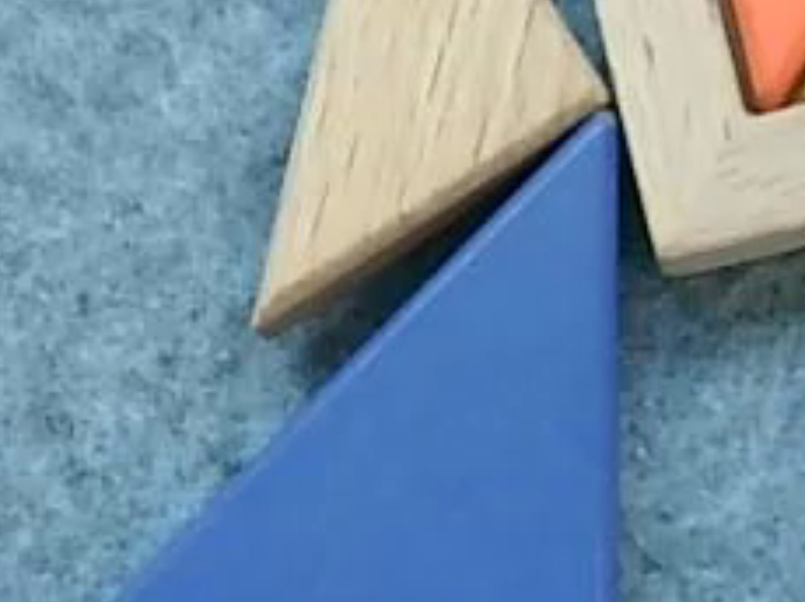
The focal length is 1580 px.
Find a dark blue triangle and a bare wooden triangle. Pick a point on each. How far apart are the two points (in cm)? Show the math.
Dark blue triangle: at (418, 495), depth ≈ 12.2 cm
Bare wooden triangle: at (418, 57), depth ≈ 12.5 cm
Difference across the image ≈ 3.5 cm
Depth difference = 12.5 − 12.2 = 0.3 cm
Total distance = √(difference across the image² + depth difference²) = √(3.5² + 0.3²) = 3.5 cm
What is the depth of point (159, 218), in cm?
13.7
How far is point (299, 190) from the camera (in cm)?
12.6
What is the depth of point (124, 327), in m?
0.137
